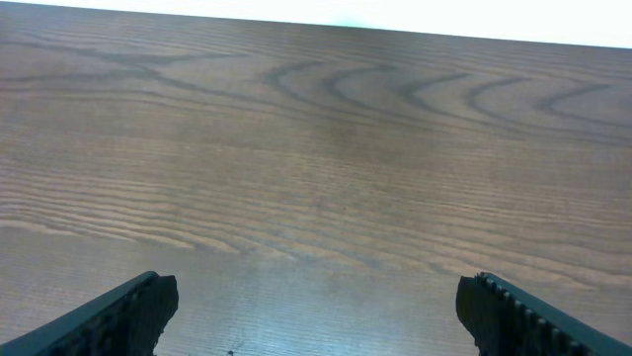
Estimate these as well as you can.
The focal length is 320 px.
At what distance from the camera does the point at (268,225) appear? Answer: 0.422 m.
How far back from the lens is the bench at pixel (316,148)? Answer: 0.447 m.
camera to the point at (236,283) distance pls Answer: 0.405 m.
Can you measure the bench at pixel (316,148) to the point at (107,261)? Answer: 0.313 m.
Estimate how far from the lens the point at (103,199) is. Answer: 0.435 m.
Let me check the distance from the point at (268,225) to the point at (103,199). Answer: 0.231 m.
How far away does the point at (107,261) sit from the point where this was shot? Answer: 0.415 m.
